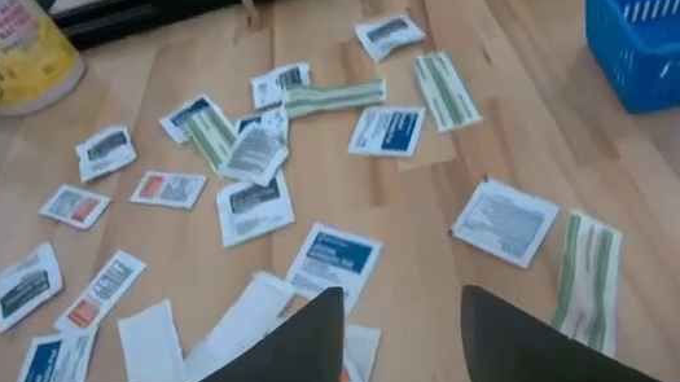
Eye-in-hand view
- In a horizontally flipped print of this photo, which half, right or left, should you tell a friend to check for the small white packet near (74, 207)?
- right
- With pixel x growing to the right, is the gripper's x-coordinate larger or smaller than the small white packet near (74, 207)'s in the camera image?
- larger
